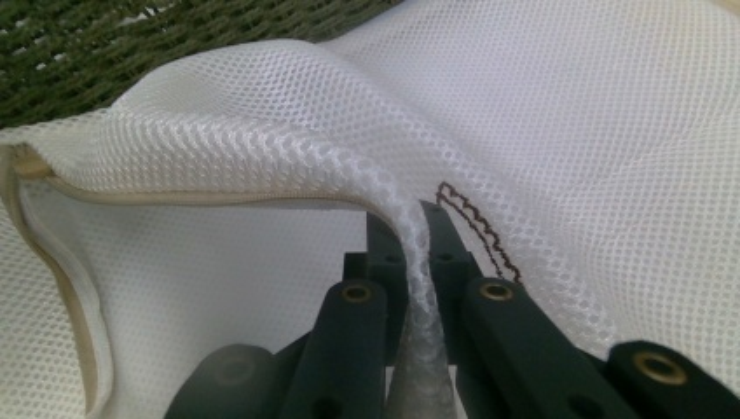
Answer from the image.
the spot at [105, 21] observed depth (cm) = 19.4
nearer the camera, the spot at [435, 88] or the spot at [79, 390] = spot at [79, 390]
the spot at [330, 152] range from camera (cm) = 9.3
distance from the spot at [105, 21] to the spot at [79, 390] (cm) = 18.4
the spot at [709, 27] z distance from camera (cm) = 23.2
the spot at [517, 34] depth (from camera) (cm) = 25.0
